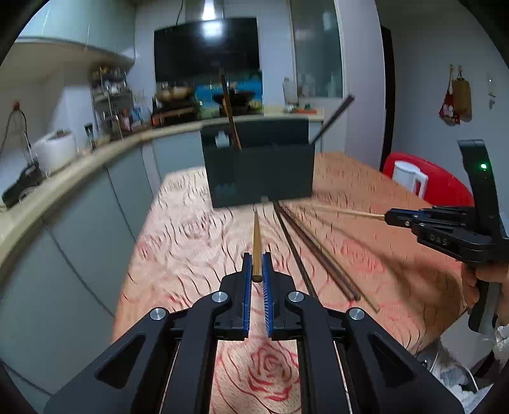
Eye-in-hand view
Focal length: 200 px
[request] Is the dark utensil holder box @ (273, 167) more than 31 cm in width?
[reply] No.
